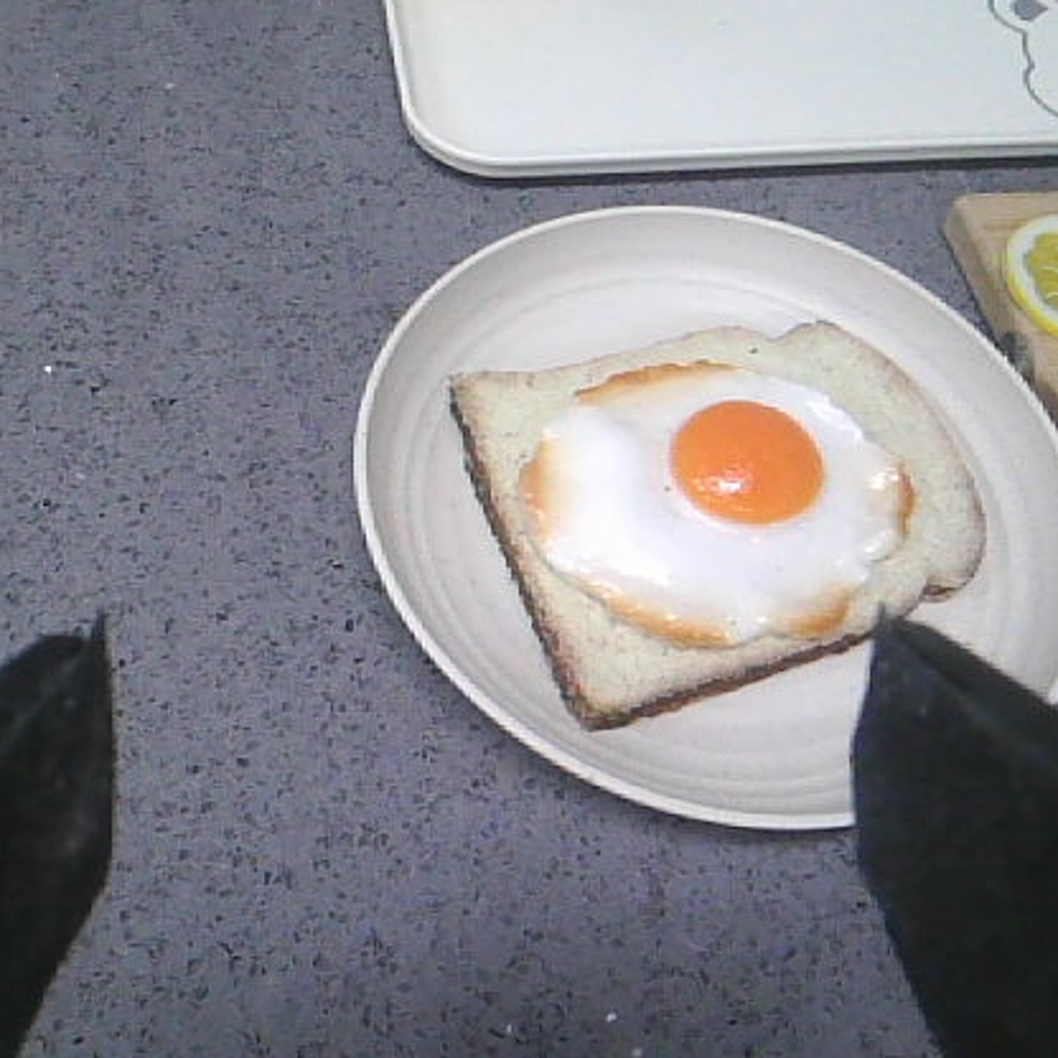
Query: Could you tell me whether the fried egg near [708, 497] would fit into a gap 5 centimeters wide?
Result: nope
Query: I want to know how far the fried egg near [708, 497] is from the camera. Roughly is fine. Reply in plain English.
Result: The depth is 33 centimeters.
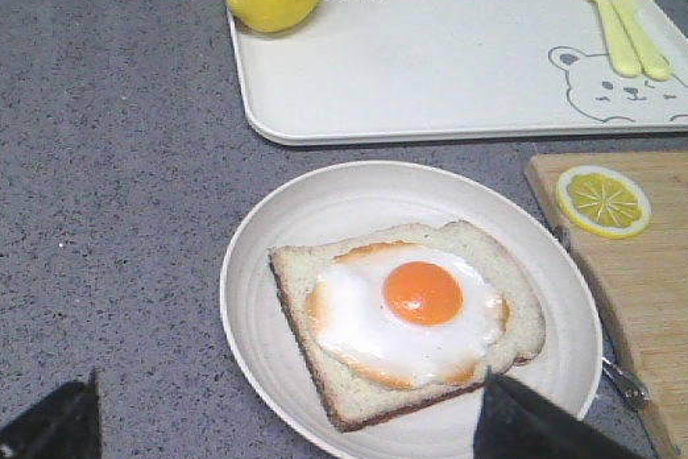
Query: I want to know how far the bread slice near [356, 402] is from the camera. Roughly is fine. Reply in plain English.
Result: The depth is 31 centimeters.
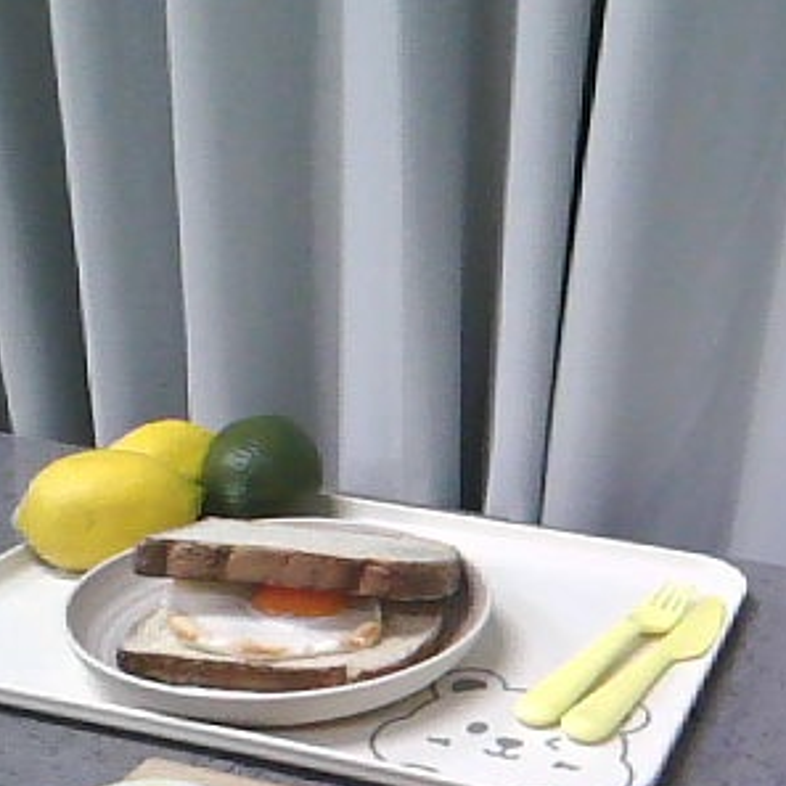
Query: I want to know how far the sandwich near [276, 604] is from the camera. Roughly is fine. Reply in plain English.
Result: The depth is 61 centimeters.
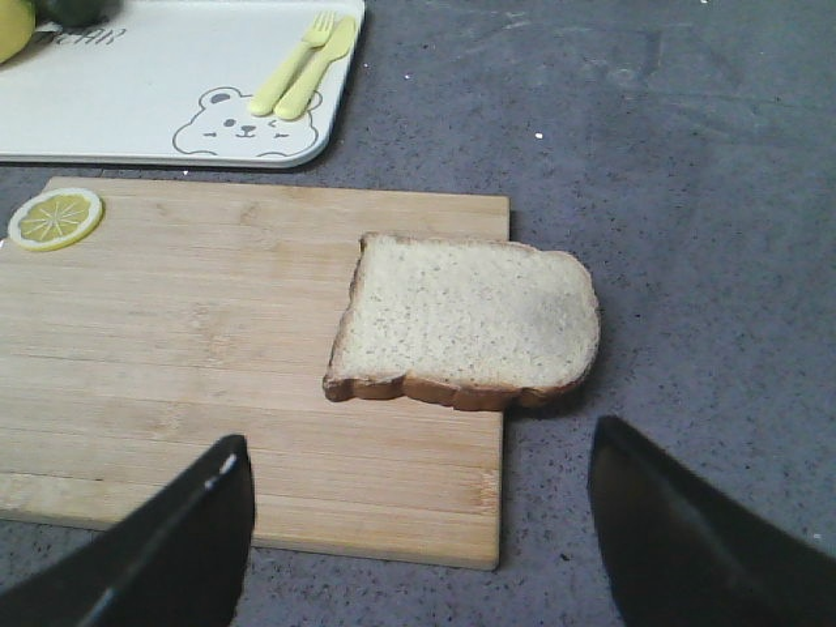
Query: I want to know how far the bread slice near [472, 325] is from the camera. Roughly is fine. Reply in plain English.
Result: The depth is 34 centimeters.
